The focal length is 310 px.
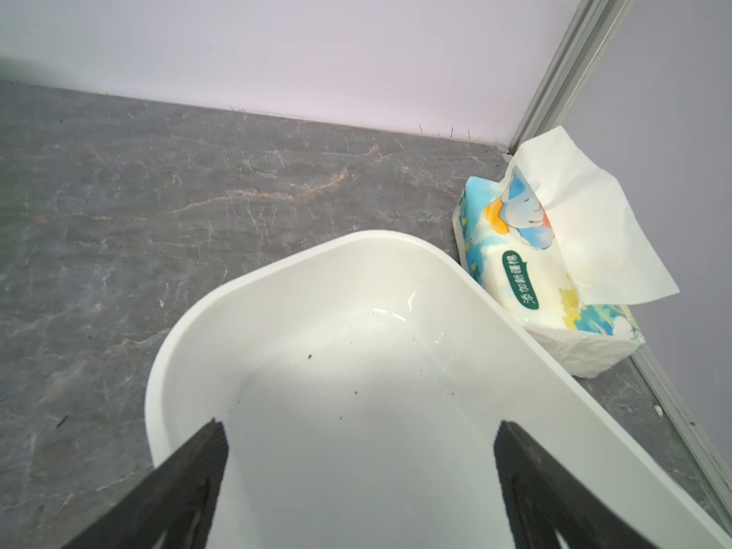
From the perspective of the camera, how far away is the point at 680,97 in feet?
0.933

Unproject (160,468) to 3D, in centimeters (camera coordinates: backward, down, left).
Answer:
(-7.2, 4.2, 4.8)

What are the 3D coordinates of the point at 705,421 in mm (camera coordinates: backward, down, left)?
(-250, 108, -266)

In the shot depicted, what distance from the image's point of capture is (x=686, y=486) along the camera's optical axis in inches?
7.58

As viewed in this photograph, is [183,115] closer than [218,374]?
No

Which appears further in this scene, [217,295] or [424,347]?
[424,347]

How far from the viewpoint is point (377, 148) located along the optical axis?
38.0 centimetres

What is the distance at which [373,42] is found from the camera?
1.197 feet

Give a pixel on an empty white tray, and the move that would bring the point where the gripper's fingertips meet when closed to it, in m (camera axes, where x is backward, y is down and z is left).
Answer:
[343,380], offset (-0.099, 0.014, 0.011)

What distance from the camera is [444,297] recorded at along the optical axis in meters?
0.191

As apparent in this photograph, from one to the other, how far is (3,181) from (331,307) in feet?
0.995

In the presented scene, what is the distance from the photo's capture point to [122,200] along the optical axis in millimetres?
261

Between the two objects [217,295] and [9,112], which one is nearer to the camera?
[217,295]

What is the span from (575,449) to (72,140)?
0.469m

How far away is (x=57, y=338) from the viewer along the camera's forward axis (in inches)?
7.29

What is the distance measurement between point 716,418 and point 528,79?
393 mm

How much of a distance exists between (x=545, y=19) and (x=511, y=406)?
16.87 inches

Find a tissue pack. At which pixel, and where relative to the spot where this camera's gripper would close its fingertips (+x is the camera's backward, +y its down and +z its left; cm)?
(532, 266), offset (-10.7, -5.3, -11.1)

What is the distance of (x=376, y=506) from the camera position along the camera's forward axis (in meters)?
0.159
